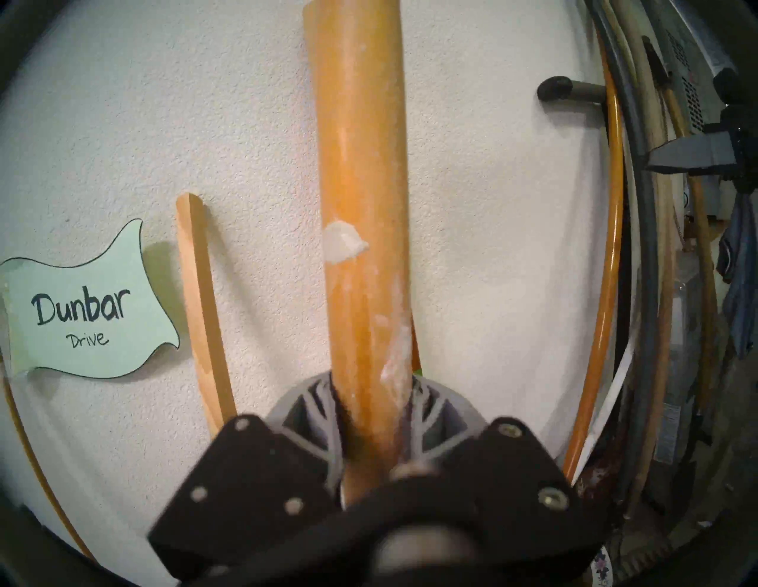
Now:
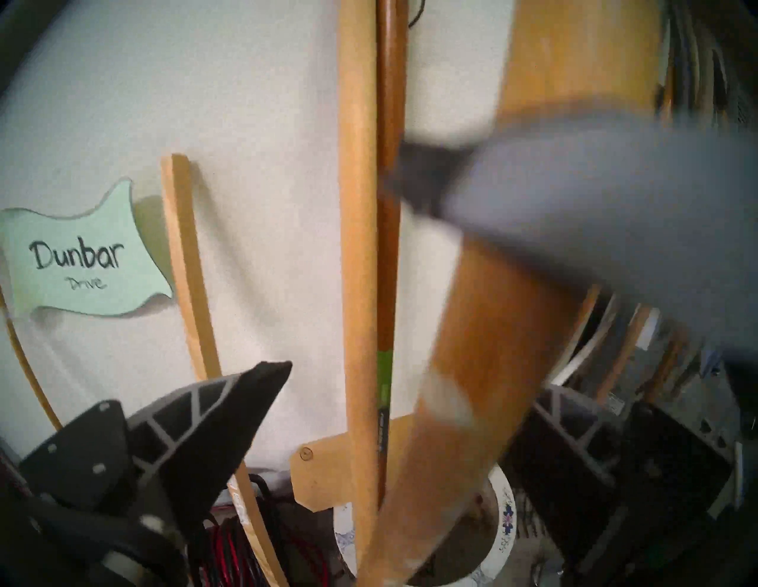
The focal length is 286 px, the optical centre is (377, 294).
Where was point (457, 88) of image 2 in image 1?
[437, 121]
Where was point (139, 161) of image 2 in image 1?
[149, 205]
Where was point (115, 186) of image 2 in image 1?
[125, 227]
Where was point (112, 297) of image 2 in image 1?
[115, 354]
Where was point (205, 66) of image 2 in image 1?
[213, 115]
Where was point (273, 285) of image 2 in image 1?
[289, 329]
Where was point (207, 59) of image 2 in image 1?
[215, 109]
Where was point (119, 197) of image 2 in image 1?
[128, 238]
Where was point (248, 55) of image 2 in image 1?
[252, 105]
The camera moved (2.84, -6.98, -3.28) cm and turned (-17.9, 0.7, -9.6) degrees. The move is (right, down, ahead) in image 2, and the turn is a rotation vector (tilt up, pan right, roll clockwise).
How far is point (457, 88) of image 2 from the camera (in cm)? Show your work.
Same point in image 1: (437, 121)
Lens distortion: too large to triangulate
Estimated depth ~ 30.6 cm
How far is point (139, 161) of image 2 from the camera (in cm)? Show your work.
Same point in image 1: (149, 205)
Lens distortion: too large to triangulate
Estimated depth ~ 24.4 cm
